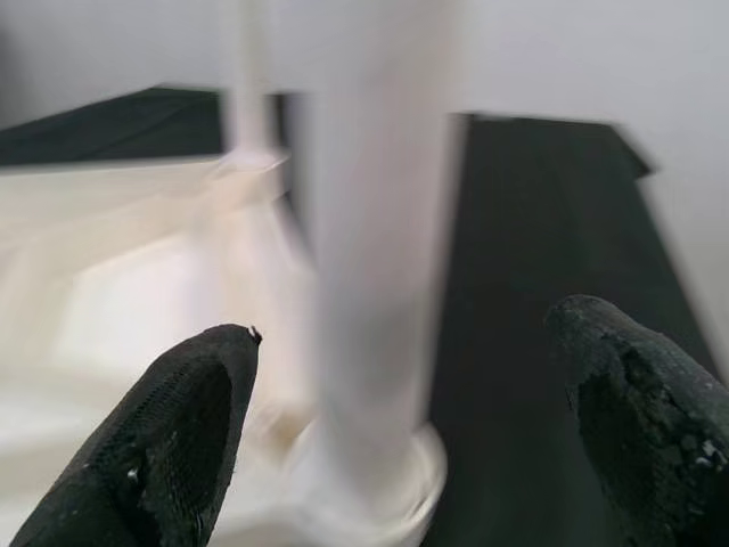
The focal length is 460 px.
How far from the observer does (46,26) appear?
2.683ft

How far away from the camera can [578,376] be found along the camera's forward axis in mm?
87

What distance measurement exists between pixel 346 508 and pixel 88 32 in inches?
37.46

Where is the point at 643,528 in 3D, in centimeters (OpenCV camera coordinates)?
(4.1, 3.8, 6.8)

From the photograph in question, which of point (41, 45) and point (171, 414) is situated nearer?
point (171, 414)

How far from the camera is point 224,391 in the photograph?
83 mm

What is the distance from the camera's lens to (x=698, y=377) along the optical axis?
66mm

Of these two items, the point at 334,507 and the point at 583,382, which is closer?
the point at 583,382

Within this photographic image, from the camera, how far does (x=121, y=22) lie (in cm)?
78.6

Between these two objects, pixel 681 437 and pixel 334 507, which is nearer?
pixel 681 437

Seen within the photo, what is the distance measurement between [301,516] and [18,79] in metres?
1.059

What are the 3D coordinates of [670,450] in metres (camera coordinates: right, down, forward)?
(0.042, 0.025, 0.064)

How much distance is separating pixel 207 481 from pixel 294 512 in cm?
8.5

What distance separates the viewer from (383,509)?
14.5 centimetres

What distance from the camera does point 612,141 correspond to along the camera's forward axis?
0.577 meters

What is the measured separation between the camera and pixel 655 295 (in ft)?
1.000

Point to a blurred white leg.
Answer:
(382,227)

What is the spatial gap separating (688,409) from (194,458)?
7.2 centimetres
